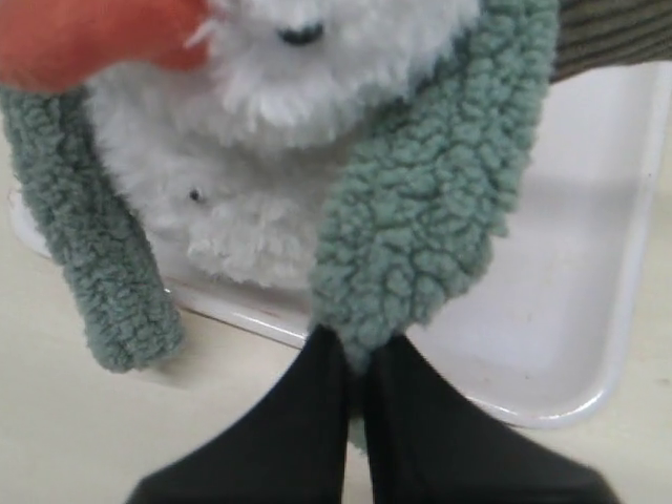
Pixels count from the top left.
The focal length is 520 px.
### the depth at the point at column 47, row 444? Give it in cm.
About 21 cm from the camera.

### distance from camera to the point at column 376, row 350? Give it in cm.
10 cm from the camera.

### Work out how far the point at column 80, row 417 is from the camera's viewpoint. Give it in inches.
Roughly 8 in.

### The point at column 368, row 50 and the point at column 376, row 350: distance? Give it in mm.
That's roughly 53 mm.

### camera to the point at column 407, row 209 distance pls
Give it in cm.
It's roughly 10 cm from the lens.

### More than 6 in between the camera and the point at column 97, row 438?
yes

